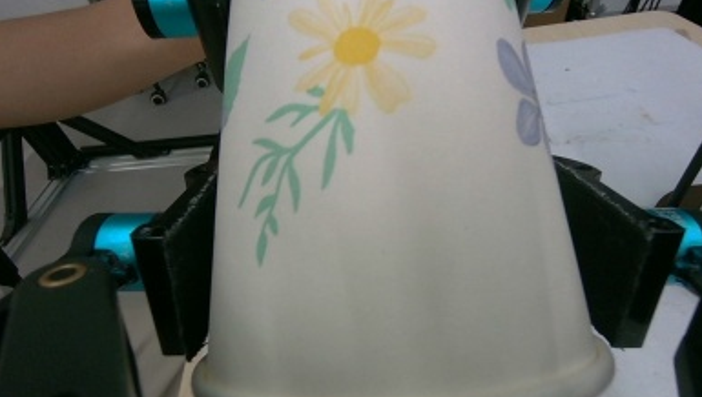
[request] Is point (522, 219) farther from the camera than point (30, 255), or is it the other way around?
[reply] Point (30, 255), by depth.
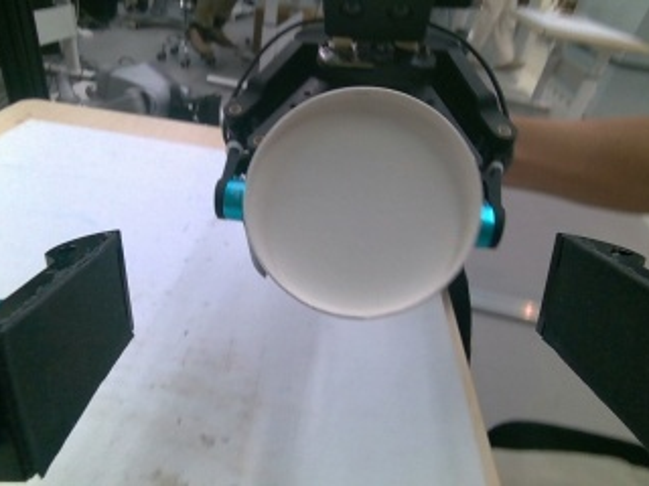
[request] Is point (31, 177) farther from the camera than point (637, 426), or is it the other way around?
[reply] Point (31, 177), by depth.
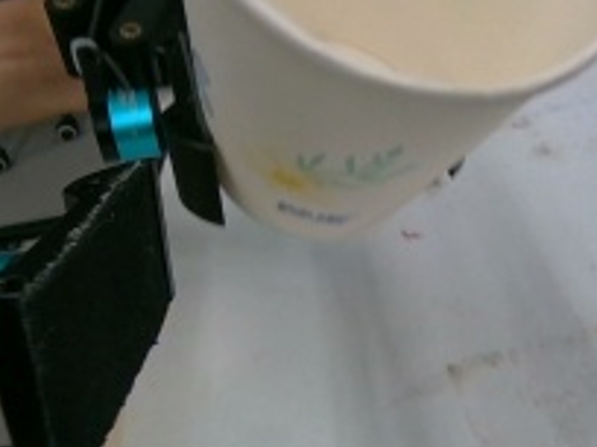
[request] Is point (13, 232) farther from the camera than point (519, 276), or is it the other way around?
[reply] Point (13, 232), by depth.
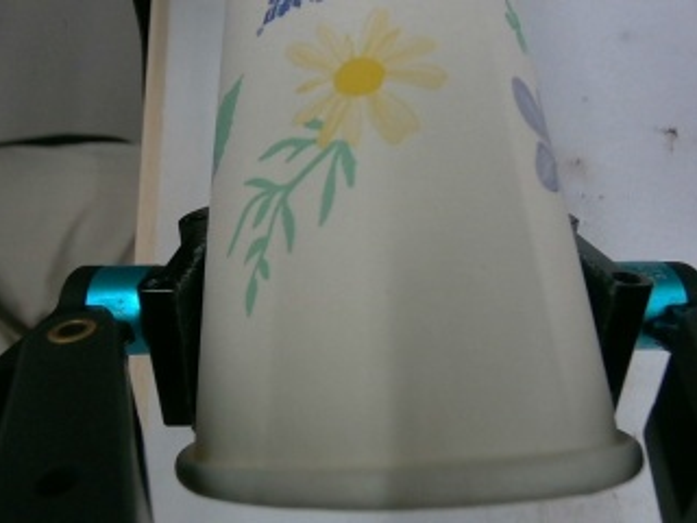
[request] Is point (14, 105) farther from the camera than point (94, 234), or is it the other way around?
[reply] Point (14, 105), by depth.
